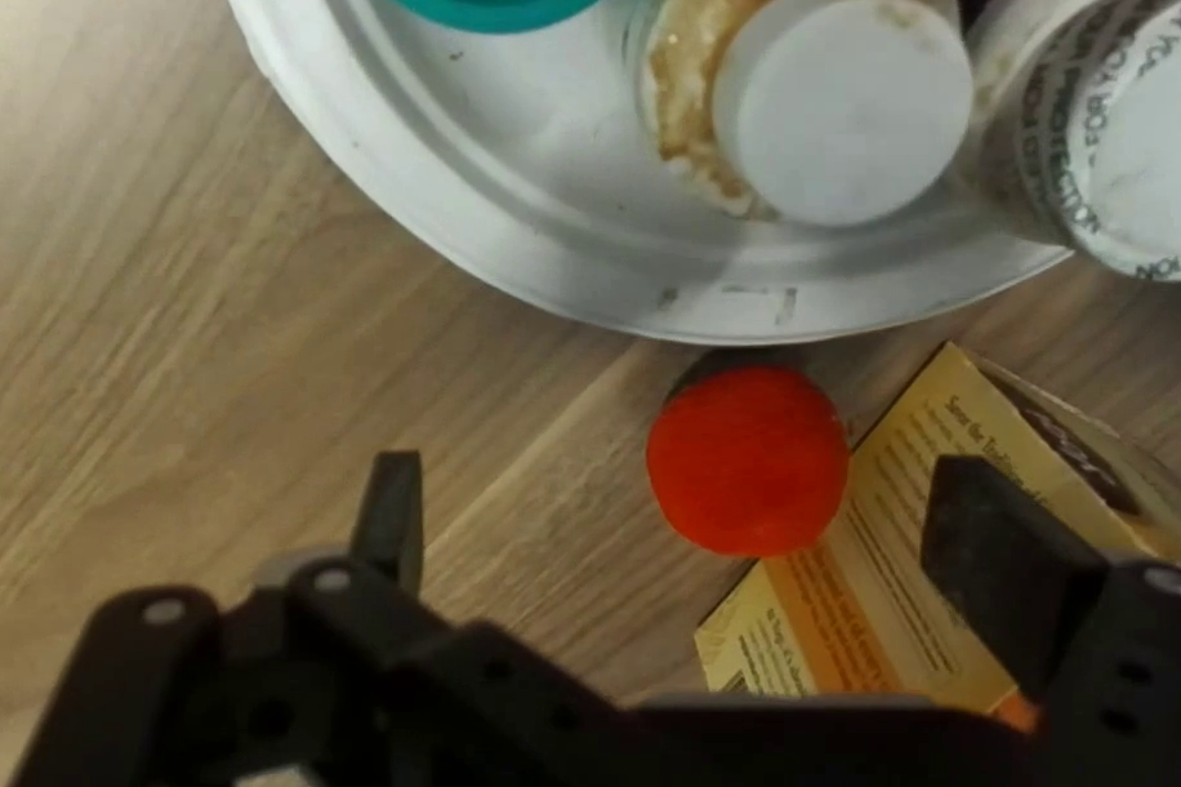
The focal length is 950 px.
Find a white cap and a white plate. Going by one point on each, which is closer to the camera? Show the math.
White cap: at (841, 88), depth ≈ 10.4 cm
White plate: at (475, 127), depth ≈ 19.4 cm
Compare the depths: 10.4 < 19.4
Closer to the camera: white cap
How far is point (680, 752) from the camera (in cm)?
7.8
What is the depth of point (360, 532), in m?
0.128
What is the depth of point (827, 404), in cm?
21.0
